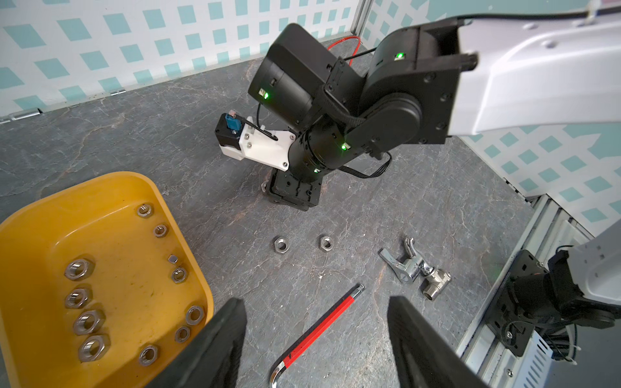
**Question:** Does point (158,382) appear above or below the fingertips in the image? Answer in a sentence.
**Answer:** Point (158,382) appears below the fingertips in the image.

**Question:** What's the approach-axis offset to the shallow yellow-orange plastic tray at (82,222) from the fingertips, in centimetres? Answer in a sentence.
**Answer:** Depth-wise, along the approach, the shallow yellow-orange plastic tray lies in front of the fingers by 19.2 cm.

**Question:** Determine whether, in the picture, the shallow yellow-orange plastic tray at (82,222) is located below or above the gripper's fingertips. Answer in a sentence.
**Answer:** The shallow yellow-orange plastic tray at (82,222) appears above the gripper's fingertips in the picture.

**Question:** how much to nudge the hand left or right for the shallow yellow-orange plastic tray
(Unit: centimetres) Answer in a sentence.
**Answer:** To line the gripper up with the shallow yellow-orange plastic tray, it needs to move 32.7 cm left.

